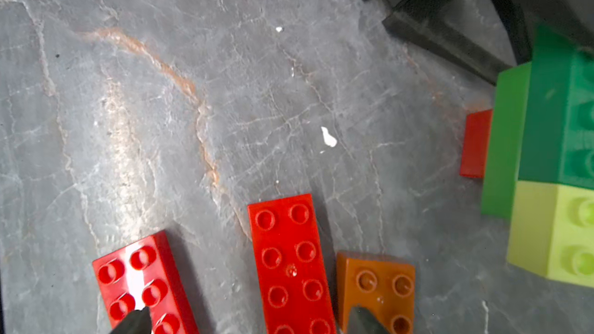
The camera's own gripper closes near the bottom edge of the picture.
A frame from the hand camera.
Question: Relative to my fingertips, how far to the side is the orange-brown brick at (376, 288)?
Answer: 0.057 metres right

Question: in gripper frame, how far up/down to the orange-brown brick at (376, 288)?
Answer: 0.030 metres down

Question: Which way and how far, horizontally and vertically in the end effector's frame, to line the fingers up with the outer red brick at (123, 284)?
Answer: 0.061 metres left; 0.031 metres down

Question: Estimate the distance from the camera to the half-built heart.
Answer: Roughly 0.106 metres

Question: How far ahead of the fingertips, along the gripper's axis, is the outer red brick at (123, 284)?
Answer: Roughly 0.041 metres

